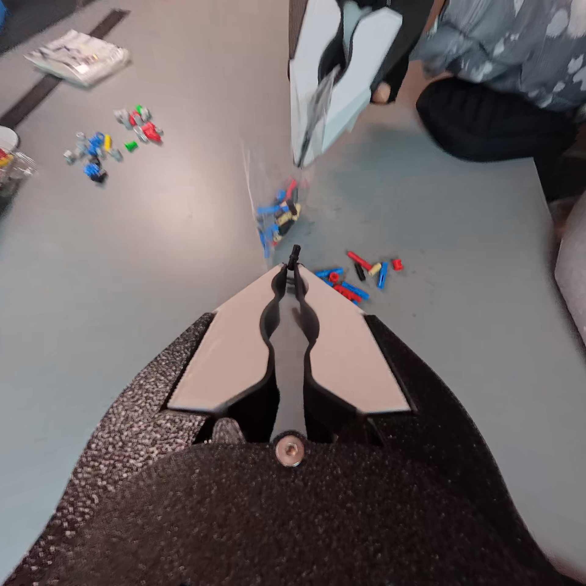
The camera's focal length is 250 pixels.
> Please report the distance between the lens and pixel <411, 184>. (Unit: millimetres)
257 millimeters
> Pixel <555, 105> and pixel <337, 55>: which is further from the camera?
pixel <555, 105>
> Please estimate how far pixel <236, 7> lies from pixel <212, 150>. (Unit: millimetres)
346 millimeters
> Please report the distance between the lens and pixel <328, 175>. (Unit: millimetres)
260 millimeters
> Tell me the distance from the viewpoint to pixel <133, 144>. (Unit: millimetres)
268 millimeters
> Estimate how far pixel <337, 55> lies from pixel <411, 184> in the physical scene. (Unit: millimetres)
132 millimeters
